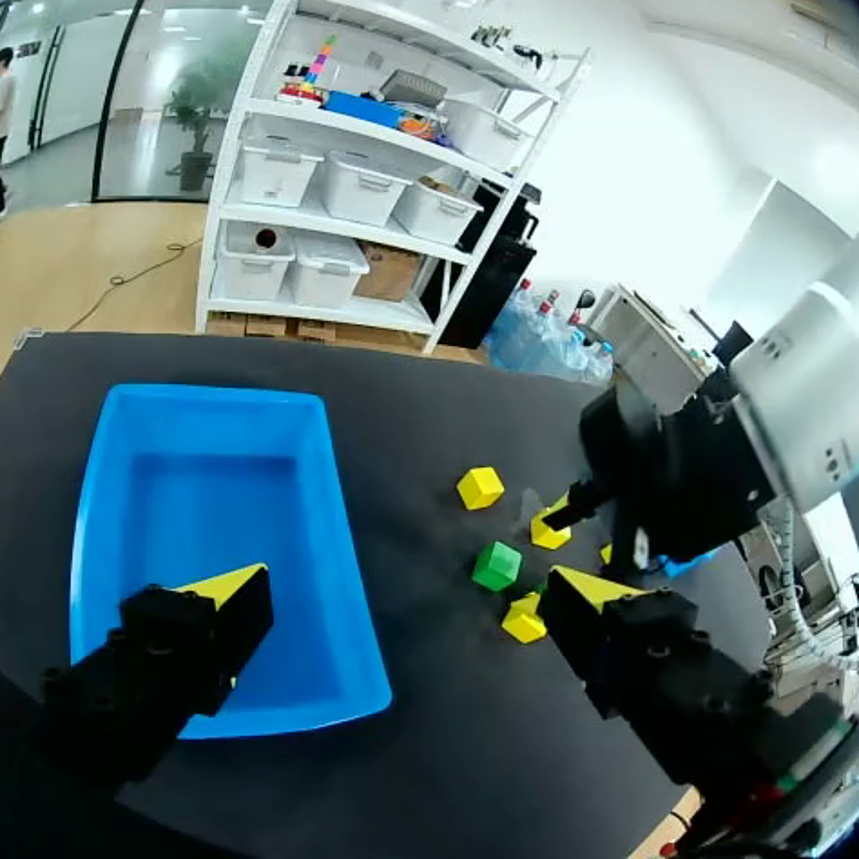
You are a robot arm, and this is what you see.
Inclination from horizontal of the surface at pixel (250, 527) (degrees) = 1
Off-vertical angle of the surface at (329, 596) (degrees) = 5
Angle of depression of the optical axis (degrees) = 41
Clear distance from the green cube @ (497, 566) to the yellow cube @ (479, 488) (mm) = 53
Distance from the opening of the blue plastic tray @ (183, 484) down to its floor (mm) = 68
